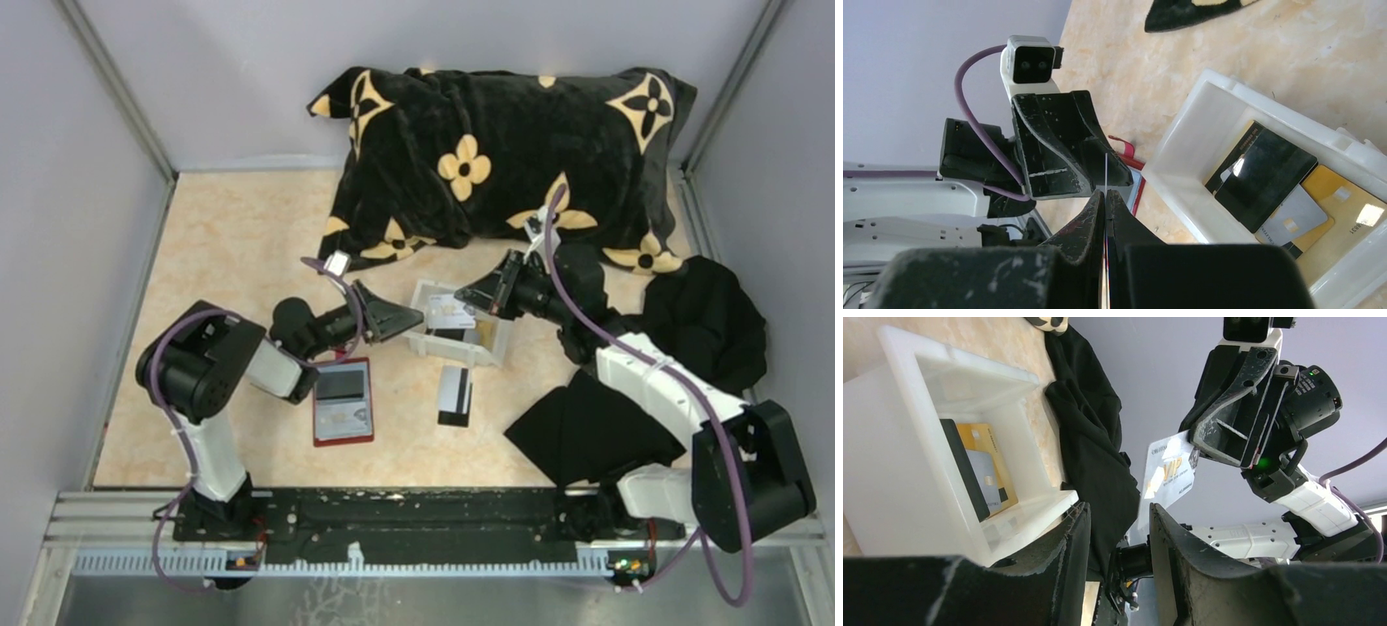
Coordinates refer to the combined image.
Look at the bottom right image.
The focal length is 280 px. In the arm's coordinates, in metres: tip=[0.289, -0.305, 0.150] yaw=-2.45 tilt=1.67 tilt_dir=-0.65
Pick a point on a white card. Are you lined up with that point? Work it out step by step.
White card: pixel (1168, 474)
Where the gripper would land if lowered vertically: (1014, 541)
Gap right in the image ≈ 0.017 m
Gap up in the image ≈ 0.036 m
Image right, in the arm's axes = (cos(yaw), sin(yaw)) = (cos(-2.45), sin(-2.45)) = (-0.770, -0.638)
Image up, in the arm's axes = (-sin(yaw), cos(yaw)) = (0.638, -0.770)
Move = gap right × image right + gap up × image up = 0.017 × (-0.770, -0.638) + 0.036 × (0.638, -0.770) = (0.010, -0.039) m
New position = tip + move = (0.289, -0.305) + (0.010, -0.039) = (0.299, -0.344) m
Distance to move = √(0.010² + (-0.039)²) = 0.040 m
Lined up (within 0.02 m)? 0.040 ≥ 0.02, so no
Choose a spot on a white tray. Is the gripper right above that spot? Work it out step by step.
White tray: pixel (900, 484)
Where the gripper would land if lowered vertically: (1014, 541)
Gap right in the image ≈ -0.061 m
Gap up in the image ≈ -0.004 m
Image right, in the arm's axes = (cos(yaw), sin(yaw)) = (cos(-2.45), sin(-2.45)) = (-0.770, -0.638)
Image up, in the arm's axes = (-sin(yaw), cos(yaw)) = (0.638, -0.770)
Move = gap right × image right + gap up × image up = -0.061 × (-0.770, -0.638) + (-0.004) × (0.638, -0.770) = (0.044, 0.042) m
New position = tip + move = (0.289, -0.305) + (0.044, 0.042) = (0.333, -0.263) m
Distance to move = √(0.044² + 0.042²) = 0.061 m
Lined up (within 0.02 m)? 0.061 ≥ 0.02, so no
